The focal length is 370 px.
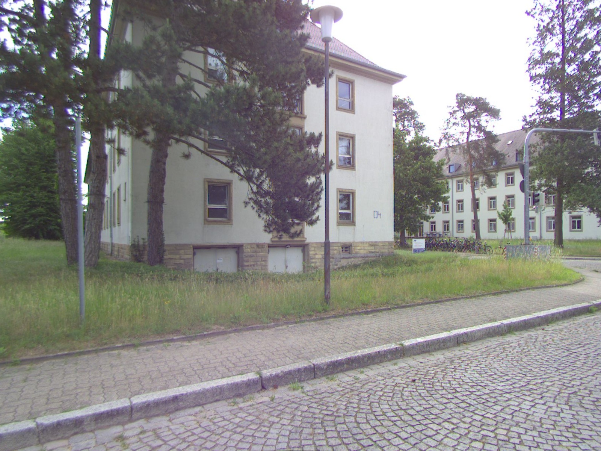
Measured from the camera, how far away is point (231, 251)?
65.4 feet

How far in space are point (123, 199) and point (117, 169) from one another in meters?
3.43

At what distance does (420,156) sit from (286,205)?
28702mm

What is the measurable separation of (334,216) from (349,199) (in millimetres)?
1703

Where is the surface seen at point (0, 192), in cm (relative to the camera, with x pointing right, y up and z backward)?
(-3393, 354, -4168)

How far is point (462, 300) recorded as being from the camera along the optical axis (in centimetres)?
773

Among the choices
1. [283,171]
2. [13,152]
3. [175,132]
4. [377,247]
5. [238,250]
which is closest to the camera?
[175,132]

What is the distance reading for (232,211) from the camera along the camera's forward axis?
19610 mm

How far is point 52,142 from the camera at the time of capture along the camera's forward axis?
27.1 ft

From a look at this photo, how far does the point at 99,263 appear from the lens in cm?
1132

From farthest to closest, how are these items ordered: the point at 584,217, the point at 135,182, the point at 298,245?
the point at 584,217 → the point at 298,245 → the point at 135,182

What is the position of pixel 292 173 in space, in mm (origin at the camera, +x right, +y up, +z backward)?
(-225, 1394, -10305)

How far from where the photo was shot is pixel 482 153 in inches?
2083

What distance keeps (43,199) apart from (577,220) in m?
67.6

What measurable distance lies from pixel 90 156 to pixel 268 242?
10.9 meters

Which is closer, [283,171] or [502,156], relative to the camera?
[283,171]

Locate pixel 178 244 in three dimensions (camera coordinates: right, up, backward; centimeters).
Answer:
(-597, -89, -1802)

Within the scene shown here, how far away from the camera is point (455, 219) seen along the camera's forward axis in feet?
219

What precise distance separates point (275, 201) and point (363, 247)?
1311 centimetres

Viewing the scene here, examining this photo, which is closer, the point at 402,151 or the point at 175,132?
the point at 175,132

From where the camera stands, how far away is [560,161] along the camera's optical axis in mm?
29600

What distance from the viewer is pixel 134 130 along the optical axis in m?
8.82

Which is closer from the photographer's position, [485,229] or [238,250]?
[238,250]
